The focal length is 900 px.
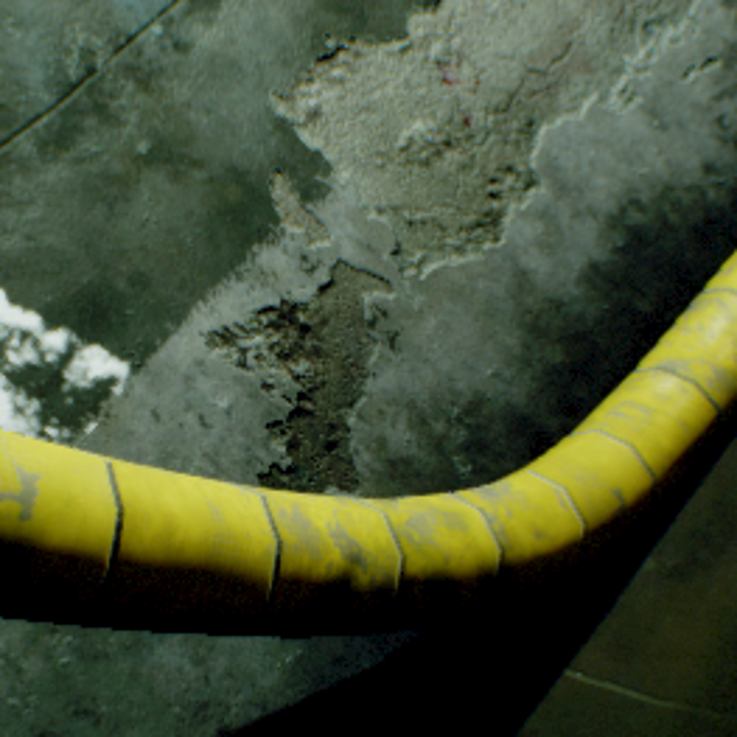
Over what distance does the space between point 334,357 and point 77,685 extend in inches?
66.9

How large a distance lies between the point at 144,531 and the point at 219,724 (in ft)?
3.95

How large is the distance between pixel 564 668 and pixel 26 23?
10.2 feet

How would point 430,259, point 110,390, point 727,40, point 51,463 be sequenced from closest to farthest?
point 51,463
point 110,390
point 430,259
point 727,40

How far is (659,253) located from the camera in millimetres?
4302

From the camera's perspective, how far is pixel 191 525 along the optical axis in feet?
6.76

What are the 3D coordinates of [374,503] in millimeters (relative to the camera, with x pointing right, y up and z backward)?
(8, -434, -2768)

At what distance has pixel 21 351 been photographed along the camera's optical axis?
3.09 m

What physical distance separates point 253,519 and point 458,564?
0.81 meters

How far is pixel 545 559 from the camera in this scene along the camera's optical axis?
122 inches

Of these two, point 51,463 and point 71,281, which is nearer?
point 51,463

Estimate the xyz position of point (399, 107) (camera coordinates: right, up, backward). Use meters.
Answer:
(0.10, 1.06, -4.10)

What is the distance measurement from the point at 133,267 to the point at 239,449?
809 millimetres

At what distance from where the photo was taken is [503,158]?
13.8 ft

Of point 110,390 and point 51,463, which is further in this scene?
point 110,390

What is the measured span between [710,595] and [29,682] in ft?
7.84

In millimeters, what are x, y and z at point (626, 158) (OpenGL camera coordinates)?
(1088, 861, -4287)

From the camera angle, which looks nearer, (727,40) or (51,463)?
(51,463)

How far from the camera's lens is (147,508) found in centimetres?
199

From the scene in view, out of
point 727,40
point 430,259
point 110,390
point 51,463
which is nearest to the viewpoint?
point 51,463

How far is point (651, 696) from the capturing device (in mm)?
3049

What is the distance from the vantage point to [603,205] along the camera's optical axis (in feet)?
14.0

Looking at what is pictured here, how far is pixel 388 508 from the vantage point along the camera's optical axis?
274 centimetres
